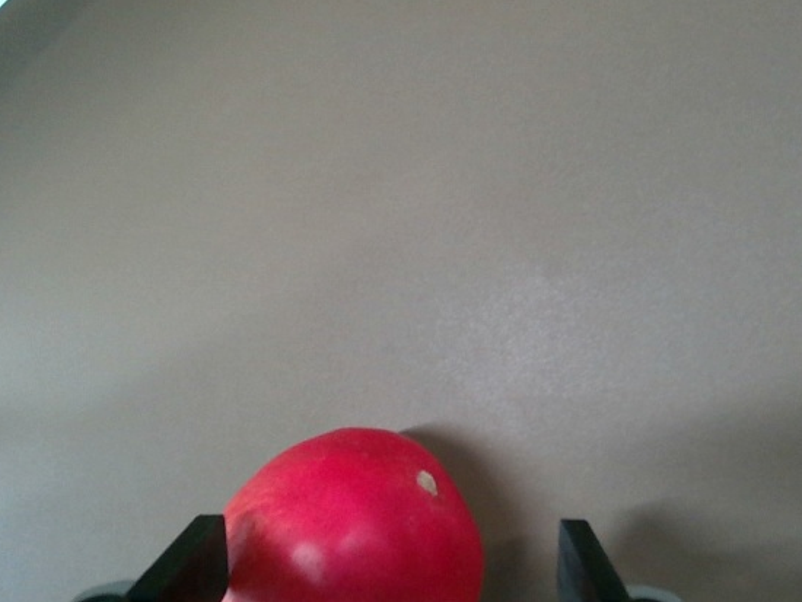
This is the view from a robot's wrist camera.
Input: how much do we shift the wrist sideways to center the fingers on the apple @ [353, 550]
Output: left 1.0 centimeters
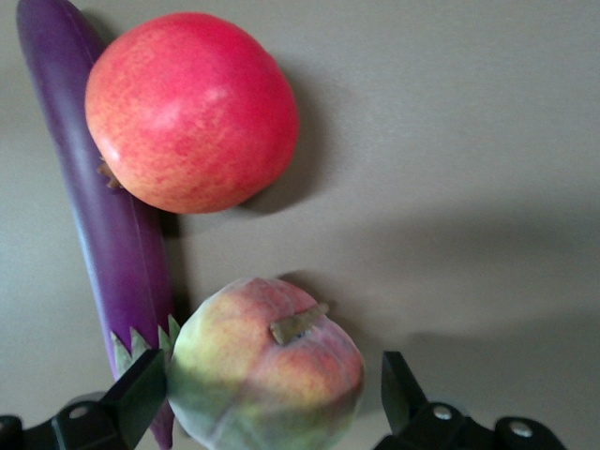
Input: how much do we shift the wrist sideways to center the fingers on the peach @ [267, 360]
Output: left 0.2 centimeters
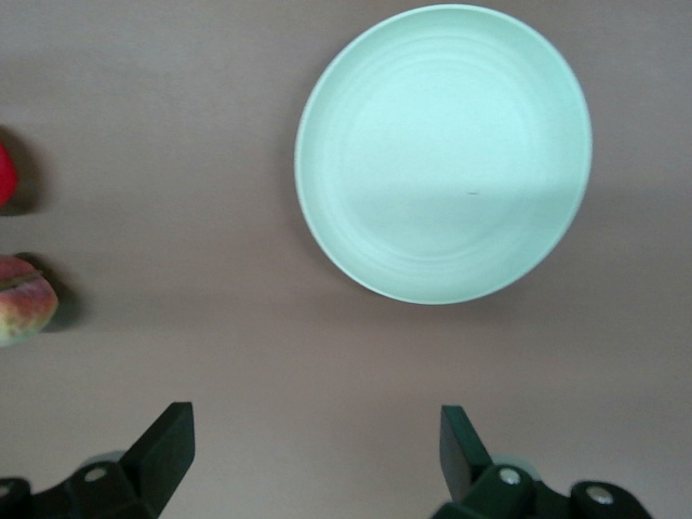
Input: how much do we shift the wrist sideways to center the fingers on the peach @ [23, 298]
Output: left 25.8 centimeters
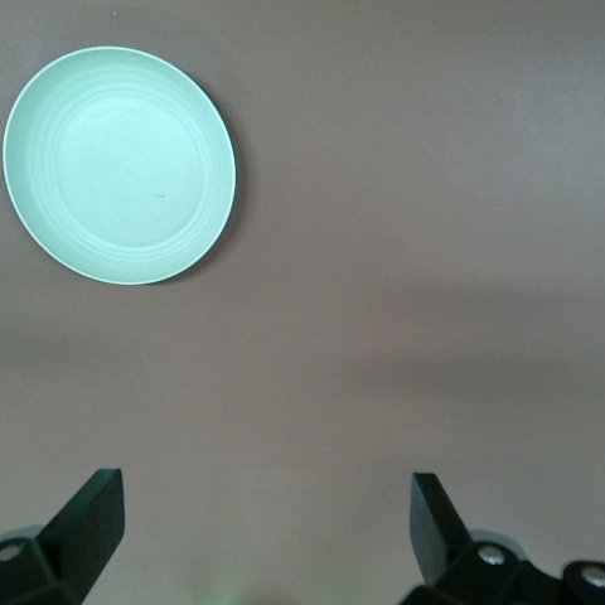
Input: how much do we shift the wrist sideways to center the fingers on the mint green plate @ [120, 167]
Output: left 17.4 centimeters
